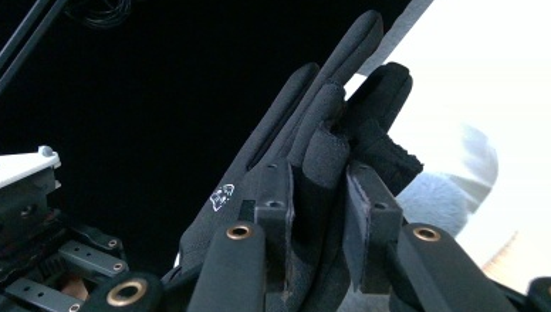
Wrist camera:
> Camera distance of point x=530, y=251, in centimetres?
21.0 centimetres
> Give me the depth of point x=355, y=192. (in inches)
3.2 inches
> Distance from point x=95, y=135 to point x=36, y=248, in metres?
0.725 metres
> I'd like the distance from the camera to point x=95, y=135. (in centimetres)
82.8 centimetres
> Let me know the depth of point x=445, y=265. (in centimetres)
5.8 centimetres
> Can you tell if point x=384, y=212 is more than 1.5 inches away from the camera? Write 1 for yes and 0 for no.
1
